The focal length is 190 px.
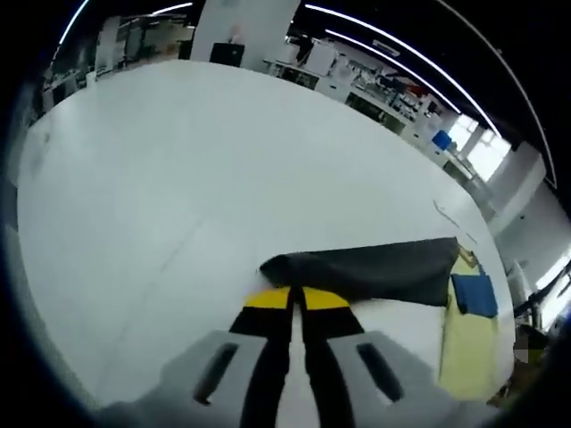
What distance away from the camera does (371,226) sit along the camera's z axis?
271 mm

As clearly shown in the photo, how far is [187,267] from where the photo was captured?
14.7cm

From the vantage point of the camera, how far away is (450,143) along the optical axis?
186.1 cm

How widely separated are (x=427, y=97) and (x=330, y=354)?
24.484 feet

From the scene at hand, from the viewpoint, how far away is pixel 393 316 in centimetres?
17.6

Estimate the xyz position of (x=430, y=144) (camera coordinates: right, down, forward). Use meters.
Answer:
(1.784, -0.859, 1.887)

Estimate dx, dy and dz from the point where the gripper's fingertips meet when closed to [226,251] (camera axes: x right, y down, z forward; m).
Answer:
(-0.063, -0.011, 0.048)

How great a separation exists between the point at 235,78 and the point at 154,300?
847mm

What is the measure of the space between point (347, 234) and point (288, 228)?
81 mm

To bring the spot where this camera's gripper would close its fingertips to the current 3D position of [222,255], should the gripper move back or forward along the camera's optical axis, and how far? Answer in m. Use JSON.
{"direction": "forward", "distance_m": 0.044}

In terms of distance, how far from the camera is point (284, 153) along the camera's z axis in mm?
321

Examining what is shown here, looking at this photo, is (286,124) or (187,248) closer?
(187,248)

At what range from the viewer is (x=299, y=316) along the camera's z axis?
0.152 meters

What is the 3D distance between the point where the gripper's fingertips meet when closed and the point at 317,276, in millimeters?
30

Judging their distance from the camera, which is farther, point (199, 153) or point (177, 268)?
point (199, 153)

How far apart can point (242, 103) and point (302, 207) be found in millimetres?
370

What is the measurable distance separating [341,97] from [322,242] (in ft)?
7.273

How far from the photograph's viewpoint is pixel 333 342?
5.9cm

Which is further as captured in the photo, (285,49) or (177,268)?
(285,49)

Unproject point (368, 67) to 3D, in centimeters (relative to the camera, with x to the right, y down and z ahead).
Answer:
(247.4, -473.5, 454.1)

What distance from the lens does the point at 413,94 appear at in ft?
14.972

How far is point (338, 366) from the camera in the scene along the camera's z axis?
4.5 centimetres

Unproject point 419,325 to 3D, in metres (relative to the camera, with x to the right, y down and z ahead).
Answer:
(0.168, 0.153, 0.175)

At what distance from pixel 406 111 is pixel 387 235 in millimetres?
6298

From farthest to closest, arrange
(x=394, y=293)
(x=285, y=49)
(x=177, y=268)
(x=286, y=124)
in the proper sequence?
(x=285, y=49)
(x=286, y=124)
(x=394, y=293)
(x=177, y=268)

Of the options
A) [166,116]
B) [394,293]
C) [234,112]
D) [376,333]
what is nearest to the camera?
[376,333]

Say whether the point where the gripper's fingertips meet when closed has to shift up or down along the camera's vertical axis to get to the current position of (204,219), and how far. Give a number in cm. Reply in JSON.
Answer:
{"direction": "up", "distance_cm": 4.1}
